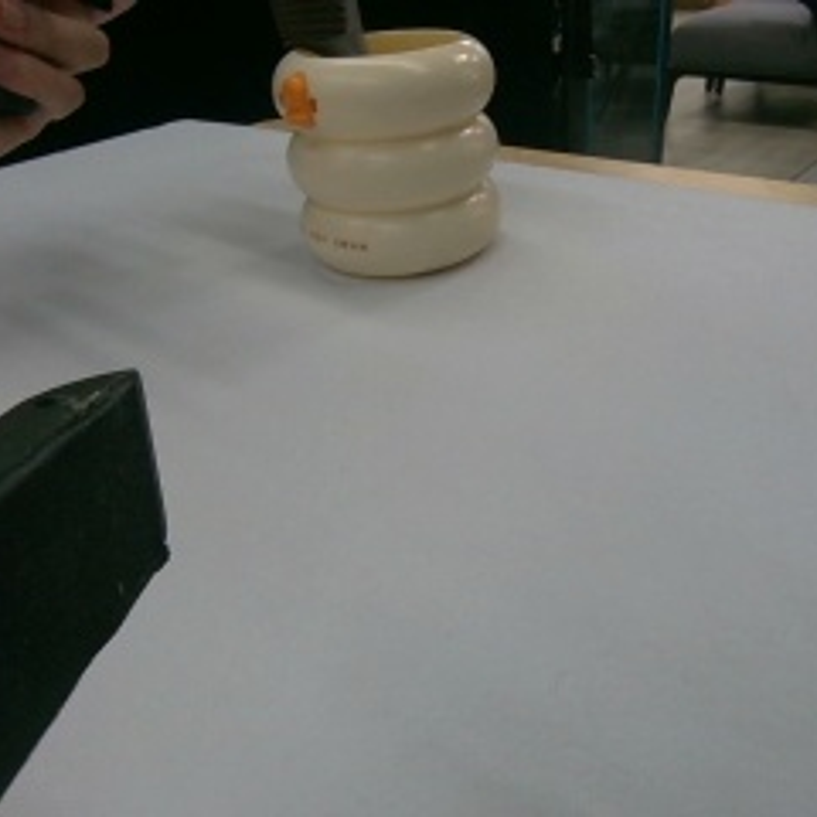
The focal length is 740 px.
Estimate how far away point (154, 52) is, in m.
0.933
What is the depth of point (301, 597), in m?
0.195
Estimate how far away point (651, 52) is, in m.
1.889
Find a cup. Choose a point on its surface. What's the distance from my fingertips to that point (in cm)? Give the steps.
Where the fingertips would meet: pixel (530, 451), depth ≈ 11.2 cm
Cup: pixel (396, 137), depth ≈ 32.2 cm
Ahead = object depth - fingertip depth = 32.2 - 11.2 = 21.0 cm
Right of the fingertips ≈ -4.2 cm
Down from the fingertips ≈ -12.4 cm
Distance = sqrt(ahead^2 + right^2 + down^2) = sqrt(21.0^2 + (-4.2)^2 + (-12.4)^2) = 24.7 cm
